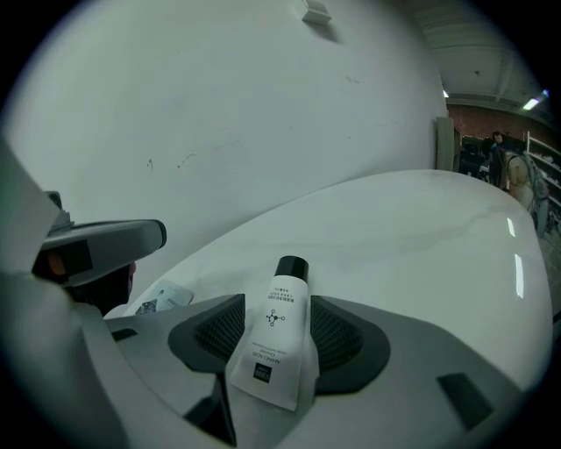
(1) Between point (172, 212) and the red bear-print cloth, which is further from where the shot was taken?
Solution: Not in the image
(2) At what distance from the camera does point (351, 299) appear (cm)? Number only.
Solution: 10.6
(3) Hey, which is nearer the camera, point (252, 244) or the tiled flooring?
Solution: Not in view
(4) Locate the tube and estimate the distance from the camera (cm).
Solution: (283, 302), 10.1 centimetres
